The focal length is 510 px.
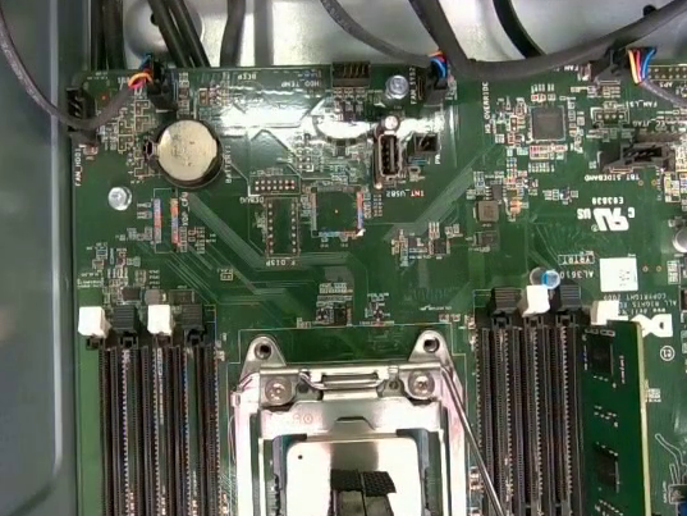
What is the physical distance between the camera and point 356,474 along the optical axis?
141 millimetres

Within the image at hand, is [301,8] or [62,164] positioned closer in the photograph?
[62,164]

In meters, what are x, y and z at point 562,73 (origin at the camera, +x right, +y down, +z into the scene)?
(0.076, -0.064, 0.181)

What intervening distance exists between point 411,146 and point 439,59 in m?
0.027

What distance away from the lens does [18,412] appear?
134 millimetres

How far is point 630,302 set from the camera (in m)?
0.176

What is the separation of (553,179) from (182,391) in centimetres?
14.4

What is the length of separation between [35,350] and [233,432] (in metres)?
0.065

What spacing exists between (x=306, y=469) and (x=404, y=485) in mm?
32

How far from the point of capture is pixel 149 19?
0.187 m

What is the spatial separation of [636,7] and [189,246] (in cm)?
18.9

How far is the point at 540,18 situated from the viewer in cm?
19.5

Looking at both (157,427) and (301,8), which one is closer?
(157,427)

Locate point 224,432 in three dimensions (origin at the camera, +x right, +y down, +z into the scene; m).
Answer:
(-0.039, 0.057, 0.162)

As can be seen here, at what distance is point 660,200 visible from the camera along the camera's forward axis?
180 mm

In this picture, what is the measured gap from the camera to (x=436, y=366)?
0.542 ft

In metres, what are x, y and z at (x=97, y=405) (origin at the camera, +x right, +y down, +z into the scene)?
(-0.080, 0.048, 0.159)

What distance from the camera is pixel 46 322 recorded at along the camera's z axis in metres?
0.152

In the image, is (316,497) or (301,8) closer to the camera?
(316,497)

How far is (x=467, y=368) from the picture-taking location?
0.170 metres

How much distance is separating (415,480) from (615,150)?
0.131 metres
